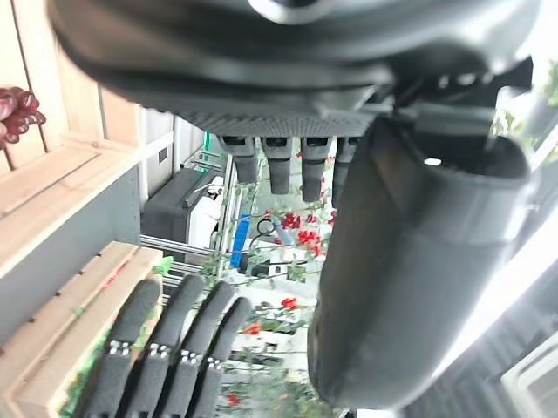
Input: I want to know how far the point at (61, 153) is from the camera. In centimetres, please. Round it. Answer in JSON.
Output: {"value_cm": 47}
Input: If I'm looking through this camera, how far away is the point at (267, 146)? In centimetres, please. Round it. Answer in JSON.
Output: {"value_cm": 14}
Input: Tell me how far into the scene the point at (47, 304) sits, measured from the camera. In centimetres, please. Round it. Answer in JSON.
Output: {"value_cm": 56}
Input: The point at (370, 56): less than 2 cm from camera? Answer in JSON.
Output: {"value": false}
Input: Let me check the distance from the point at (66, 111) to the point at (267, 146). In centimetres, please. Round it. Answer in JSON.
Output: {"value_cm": 49}
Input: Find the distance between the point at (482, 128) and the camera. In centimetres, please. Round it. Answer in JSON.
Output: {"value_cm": 5}
